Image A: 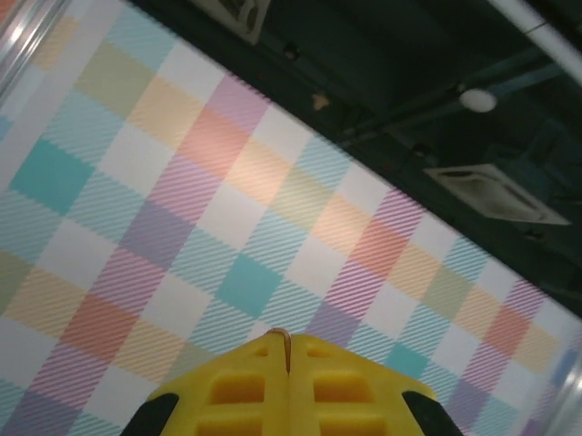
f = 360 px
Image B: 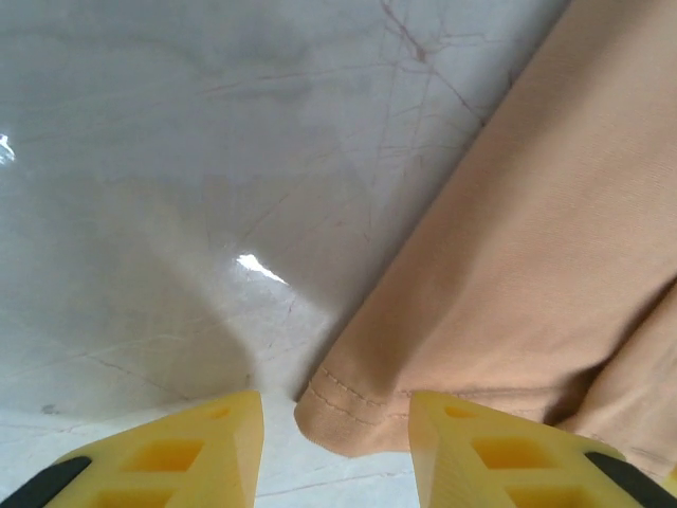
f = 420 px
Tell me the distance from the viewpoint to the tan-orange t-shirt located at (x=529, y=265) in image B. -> The distance from the camera to the tan-orange t-shirt located at (x=529, y=265) in image B comes out to 3.9 in.
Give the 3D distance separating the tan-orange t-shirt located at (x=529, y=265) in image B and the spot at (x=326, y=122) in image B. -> The real-world distance between the tan-orange t-shirt located at (x=529, y=265) in image B and the spot at (x=326, y=122) in image B is approximately 2.4 in.
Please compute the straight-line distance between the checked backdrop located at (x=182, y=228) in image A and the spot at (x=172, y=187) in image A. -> The estimated distance from the spot at (x=172, y=187) in image A to the checked backdrop located at (x=182, y=228) in image A is 2.7 in.
